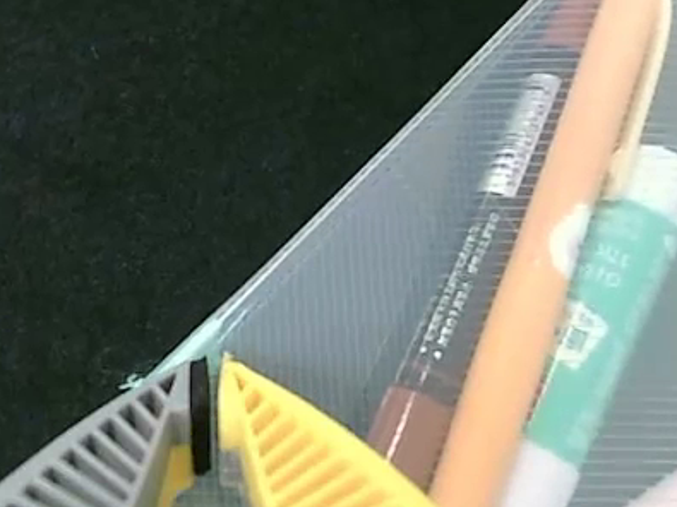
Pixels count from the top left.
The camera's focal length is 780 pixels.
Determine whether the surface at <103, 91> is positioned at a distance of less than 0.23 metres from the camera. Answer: yes
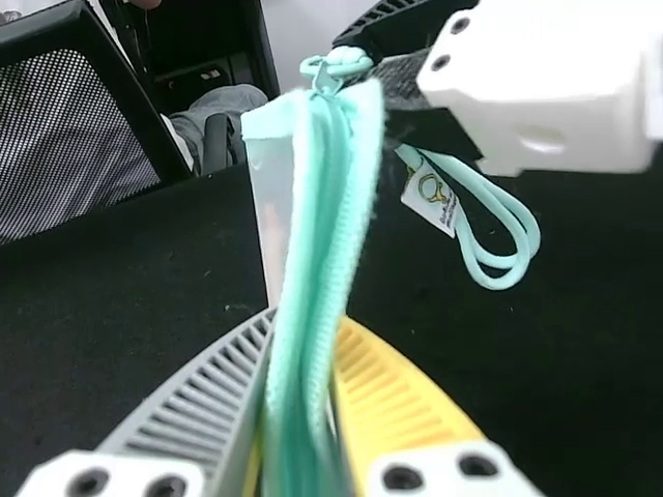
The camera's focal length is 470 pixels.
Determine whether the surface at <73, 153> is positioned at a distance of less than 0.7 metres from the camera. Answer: yes
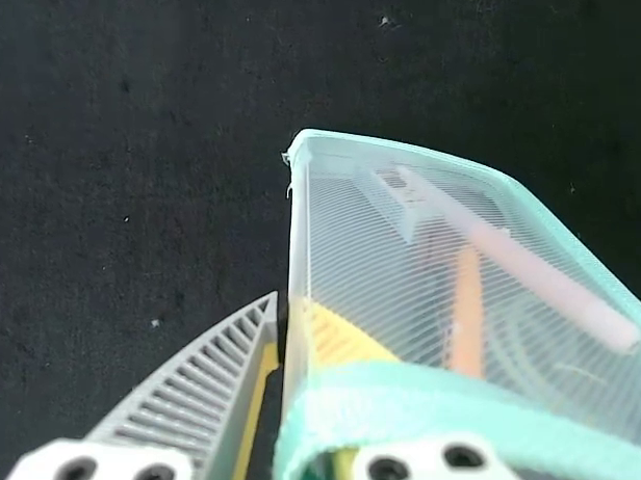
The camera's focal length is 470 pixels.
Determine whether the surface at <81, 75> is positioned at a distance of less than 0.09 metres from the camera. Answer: no
